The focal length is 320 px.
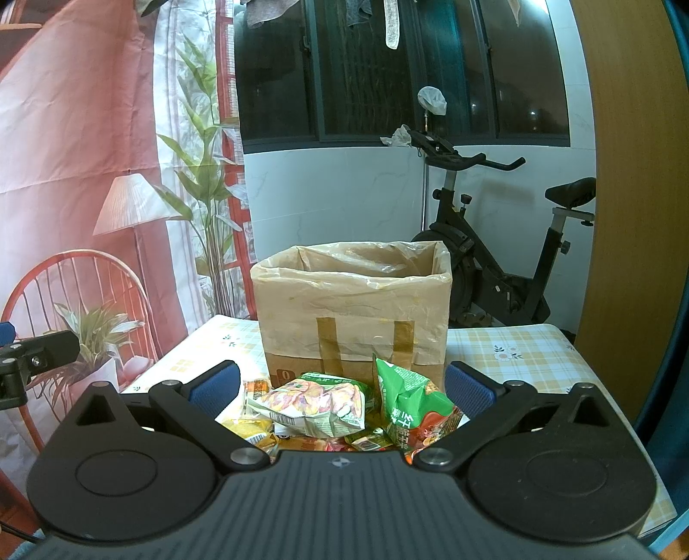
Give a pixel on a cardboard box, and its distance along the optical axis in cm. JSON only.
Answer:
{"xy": [351, 319], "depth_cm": 43.9}

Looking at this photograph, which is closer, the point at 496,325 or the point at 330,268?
the point at 330,268

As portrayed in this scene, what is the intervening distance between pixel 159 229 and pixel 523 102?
165.4 cm

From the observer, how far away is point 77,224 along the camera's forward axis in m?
0.452

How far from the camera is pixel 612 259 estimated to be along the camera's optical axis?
0.595 metres

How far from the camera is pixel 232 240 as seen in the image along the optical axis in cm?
96.2

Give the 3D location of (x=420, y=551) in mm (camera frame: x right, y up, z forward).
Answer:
(11, -38, 32)

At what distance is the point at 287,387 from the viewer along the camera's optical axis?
1.284ft

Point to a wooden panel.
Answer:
(629, 215)

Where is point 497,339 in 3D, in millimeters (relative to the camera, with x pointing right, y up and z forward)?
(329, -127, 629)

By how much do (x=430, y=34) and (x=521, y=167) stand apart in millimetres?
1161

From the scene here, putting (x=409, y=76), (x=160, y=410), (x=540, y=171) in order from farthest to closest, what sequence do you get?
(x=409, y=76) > (x=540, y=171) > (x=160, y=410)

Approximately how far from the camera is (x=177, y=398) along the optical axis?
76 mm

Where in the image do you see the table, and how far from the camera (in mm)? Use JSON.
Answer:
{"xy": [530, 358], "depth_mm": 541}

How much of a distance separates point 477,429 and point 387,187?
172.7 cm

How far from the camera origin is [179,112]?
0.681 meters

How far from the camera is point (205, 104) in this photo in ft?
2.536

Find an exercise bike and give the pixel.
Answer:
[496,259]

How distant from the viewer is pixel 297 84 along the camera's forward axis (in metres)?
1.448

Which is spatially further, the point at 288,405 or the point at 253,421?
the point at 253,421

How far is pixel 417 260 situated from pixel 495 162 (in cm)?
114.1
